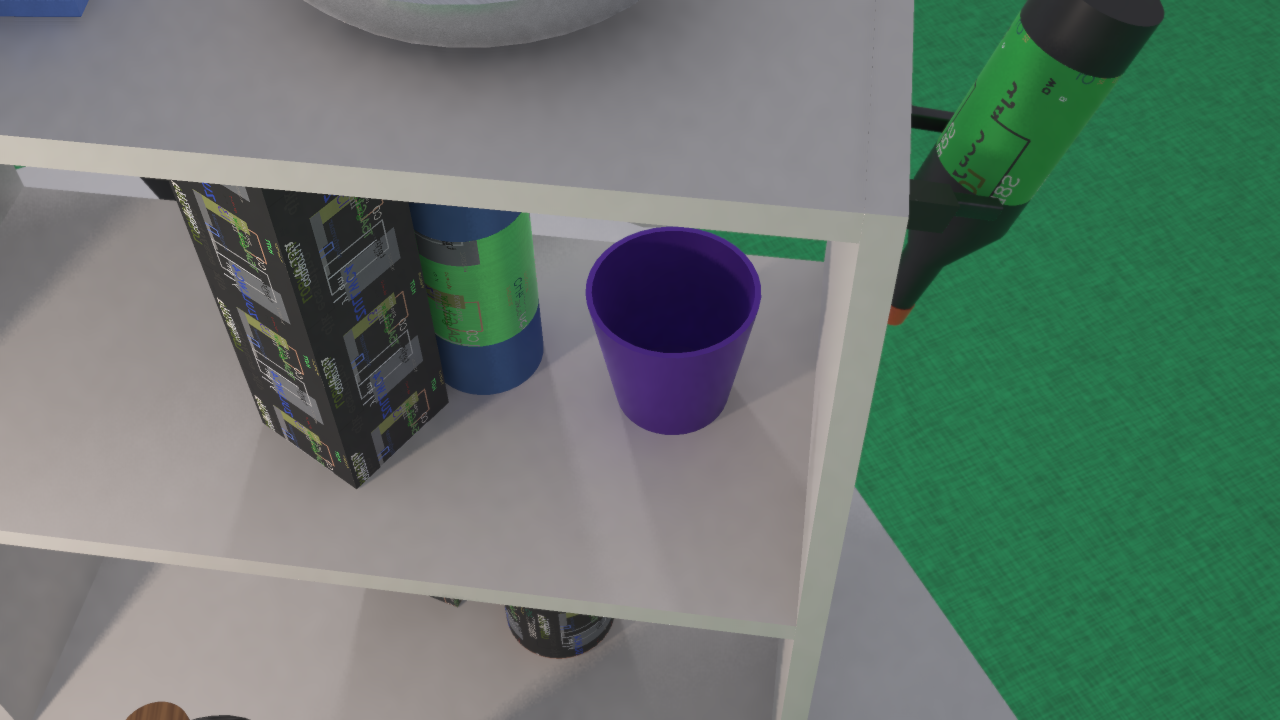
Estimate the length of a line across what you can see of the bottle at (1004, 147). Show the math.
Physical span ≈ 7.4 cm
Edges: (955, 112), (1046, 178)
Span in the image = √((1046 − 955)² + (178 − 112)²) = 112 px
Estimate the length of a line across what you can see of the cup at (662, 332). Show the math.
Physical span ≈ 7.9 cm
Edges: (602, 352), (759, 302)
Span in the image = √((759 − 602)² + (352 − 302)²) = 165 px
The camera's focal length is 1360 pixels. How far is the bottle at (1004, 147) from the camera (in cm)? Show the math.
Depth = focal length × physical span / span in the image = 1360 × 7.4 / 112 = 89.9 cm
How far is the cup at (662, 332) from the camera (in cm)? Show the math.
Depth = focal length × physical span / span in the image = 1360 × 7.9 / 165 = 65.1 cm
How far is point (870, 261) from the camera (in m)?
0.428
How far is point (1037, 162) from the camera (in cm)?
89.0
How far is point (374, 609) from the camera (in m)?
0.928
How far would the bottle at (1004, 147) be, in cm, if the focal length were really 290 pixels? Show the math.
Depth = focal length × physical span / span in the image = 290 × 7.4 / 112 = 19.2 cm
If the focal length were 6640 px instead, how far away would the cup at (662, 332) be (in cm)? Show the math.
Depth = focal length × physical span / span in the image = 6640 × 7.9 / 165 = 317.9 cm
